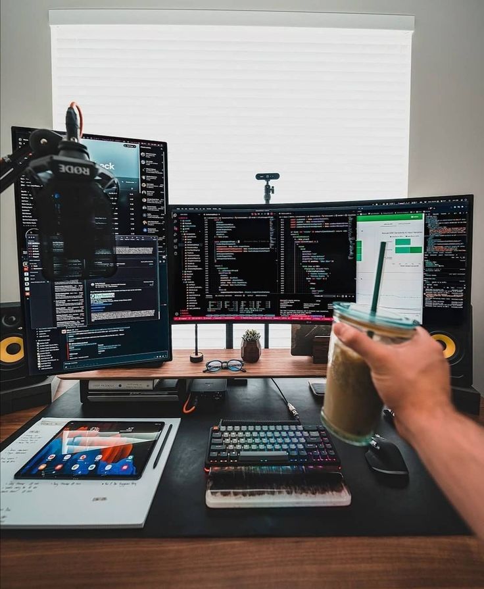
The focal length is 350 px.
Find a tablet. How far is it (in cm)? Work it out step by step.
Location: (95, 451)
Opposite edges: (15, 474), (157, 439)
Apparent size = sqrt((157 - 15)**2 + (474 - 439)**2) = 146 px
Actual size ~ 25.1 cm
Distance = focal length * actual size / apparent size = 350 * 25.1 / 146 = 60.2 cm
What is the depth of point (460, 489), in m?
0.419
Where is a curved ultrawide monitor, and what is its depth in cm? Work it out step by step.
Location: (321, 260)
Opposite edges: (171, 266), (471, 253)
Apparent size = sqrt((471 - 171)**2 + (266 - 253)**2) = 300 px
Actual size ~ 69.2 cm
Distance = focal length * actual size / apparent size = 350 * 69.2 / 300 = 80.7 cm
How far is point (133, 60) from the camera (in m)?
1.067
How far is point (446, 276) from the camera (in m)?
0.747
